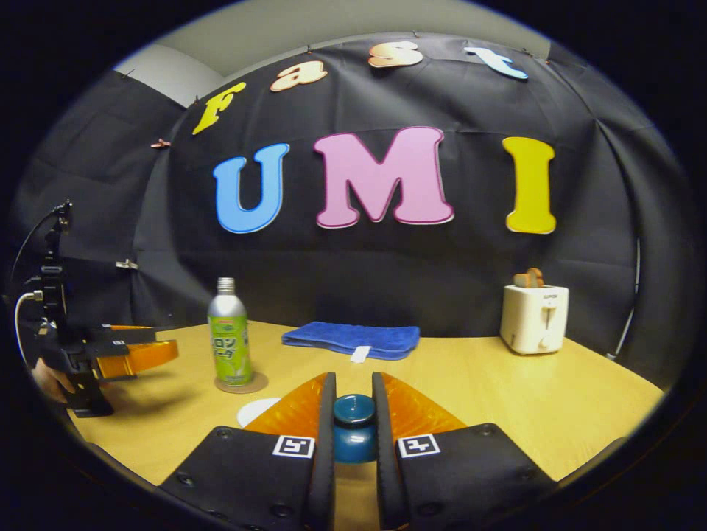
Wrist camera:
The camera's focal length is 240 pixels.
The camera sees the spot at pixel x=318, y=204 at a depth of 65.4 cm.
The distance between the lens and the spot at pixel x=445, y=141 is 51.8 cm.
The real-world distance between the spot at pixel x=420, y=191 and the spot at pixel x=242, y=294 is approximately 71.8 cm.
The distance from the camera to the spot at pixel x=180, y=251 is 85.8 cm.
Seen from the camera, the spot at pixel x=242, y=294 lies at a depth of 80.1 cm.
